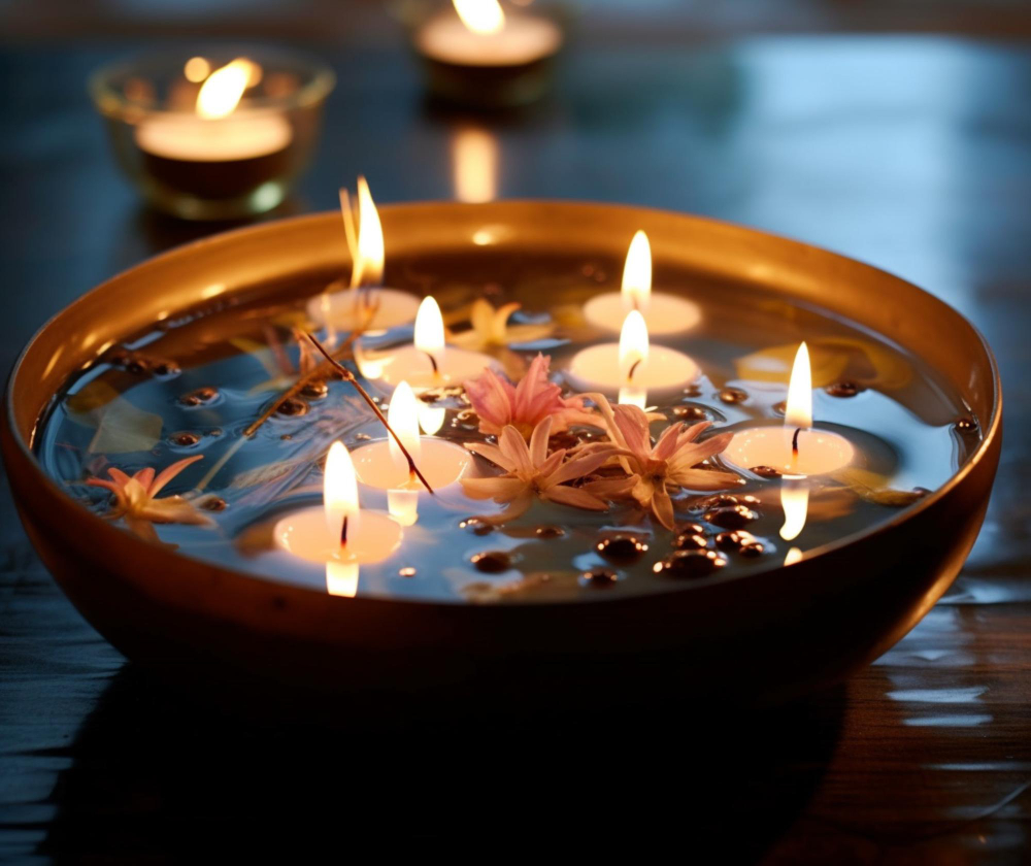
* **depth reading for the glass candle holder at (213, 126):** 68.2 cm
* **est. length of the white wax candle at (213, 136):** 5.6 cm
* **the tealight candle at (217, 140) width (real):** 5.3 cm
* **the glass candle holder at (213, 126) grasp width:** 7.6 cm
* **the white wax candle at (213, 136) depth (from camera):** 68.4 cm
